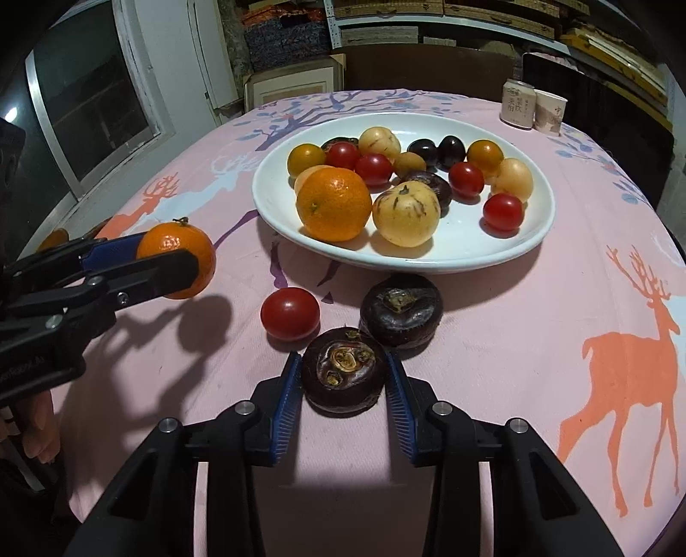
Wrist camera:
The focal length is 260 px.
### To end up at the tomato at (289,314), should the plate at (458,246) be nudged left or right?
Left.

### Would the tomato at (289,314) be too wide for fingers opened to 18 millimetres?
Yes.

